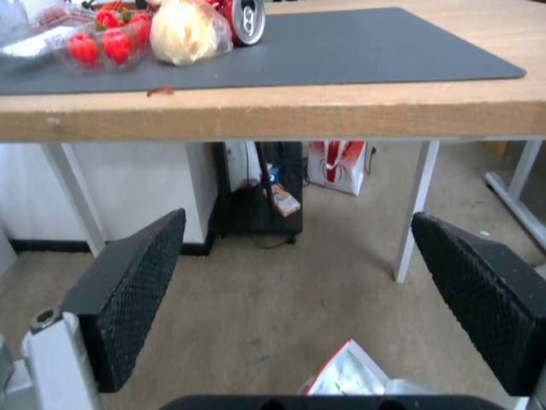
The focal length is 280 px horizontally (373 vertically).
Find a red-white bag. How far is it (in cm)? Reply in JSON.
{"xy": [336, 161], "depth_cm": 136.2}
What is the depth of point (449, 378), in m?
0.771
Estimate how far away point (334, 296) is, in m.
1.003
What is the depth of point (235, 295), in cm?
102.2
